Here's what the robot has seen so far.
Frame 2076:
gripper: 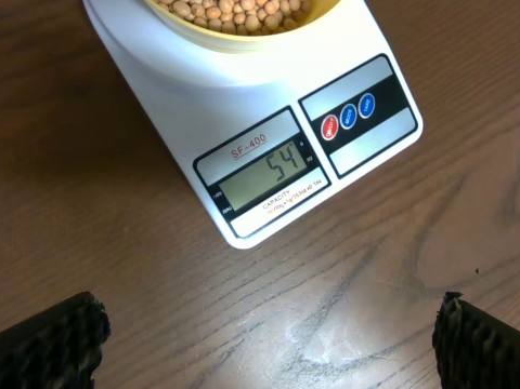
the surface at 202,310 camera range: 22.2 cm
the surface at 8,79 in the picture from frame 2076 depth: 20.8 cm
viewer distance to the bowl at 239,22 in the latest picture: 17.7 cm
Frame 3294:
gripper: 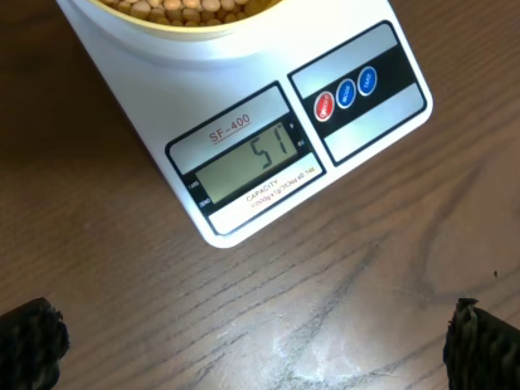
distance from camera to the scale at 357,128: 22.2 cm
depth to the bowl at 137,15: 16.3 cm
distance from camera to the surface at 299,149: 21.5 cm
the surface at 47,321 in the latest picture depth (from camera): 9.3 cm
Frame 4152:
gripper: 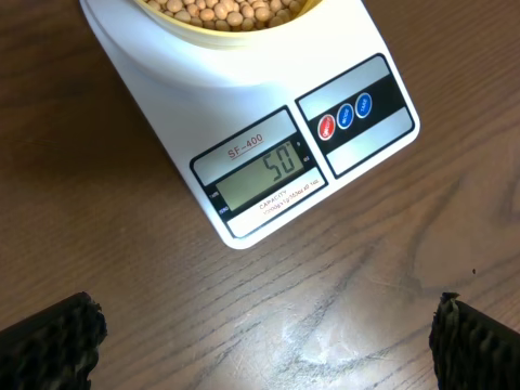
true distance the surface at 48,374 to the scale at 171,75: 15.2 cm
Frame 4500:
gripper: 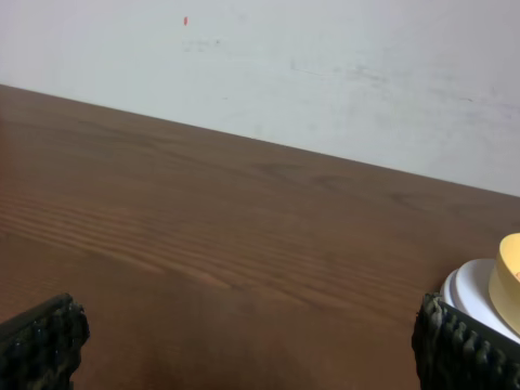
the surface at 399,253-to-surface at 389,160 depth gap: 21.2 cm
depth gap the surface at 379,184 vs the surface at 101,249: 20.7 cm
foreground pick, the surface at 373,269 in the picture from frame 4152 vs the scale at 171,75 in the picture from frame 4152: the scale at 171,75 in the picture from frame 4152
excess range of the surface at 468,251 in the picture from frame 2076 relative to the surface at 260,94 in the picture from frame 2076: 4.6 cm
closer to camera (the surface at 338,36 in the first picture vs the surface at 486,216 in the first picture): the surface at 338,36 in the first picture
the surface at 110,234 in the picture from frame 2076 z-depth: 21.5 cm
